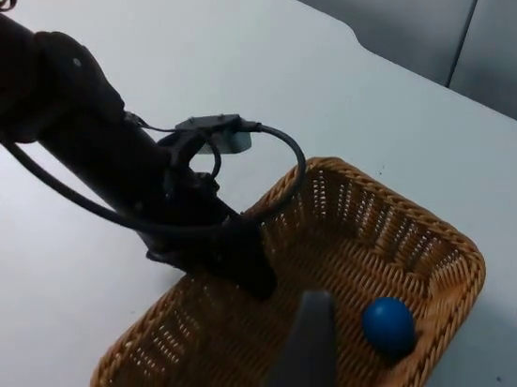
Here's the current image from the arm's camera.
If someone accidentally deleted half the image and the blue ball vanished, which half went, right or left?
A. left B. right
B
To retreat from the blue ball, should a gripper at the image's centre head left or right in the picture?
A. right B. left
B
